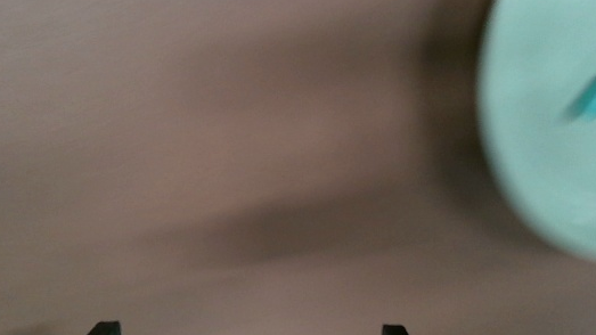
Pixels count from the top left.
With depth held fixed, what translation aligns the gripper with the green plate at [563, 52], in centimeters? Leave out the unit. Positive means left and down. -> (-13.4, -10.9)
Is the gripper going to be short of the green plate even after moving 2.9cm in the direction it points? Return a boolean. -> True
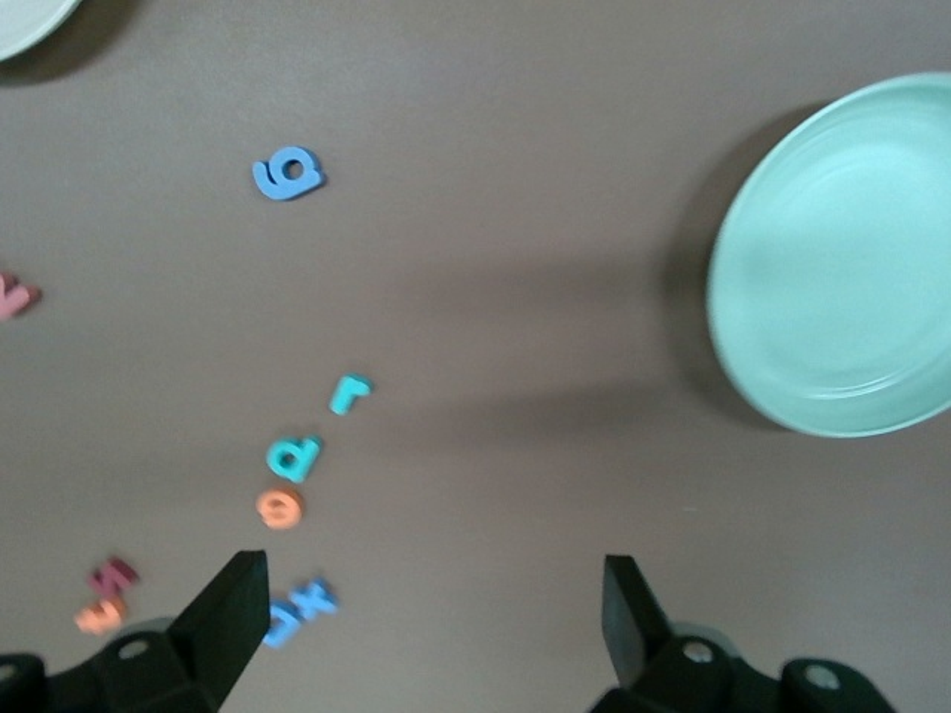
With depth held fixed, what translation aligns the gripper with the green plate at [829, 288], in centimeters? Leave out the unit. Count left and down as positive. -> (-21.9, -8.0)
Is the gripper going to be short of the green plate even after moving 40cm in the direction it points? Return a boolean. -> False
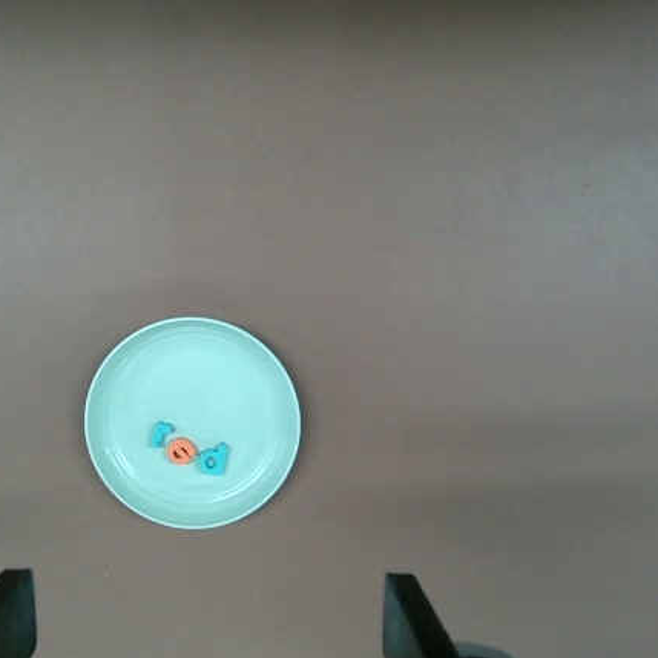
Is the gripper going to be short of the plate at [194, 413] even after moving 70cm in the direction it points? Return a boolean. -> False
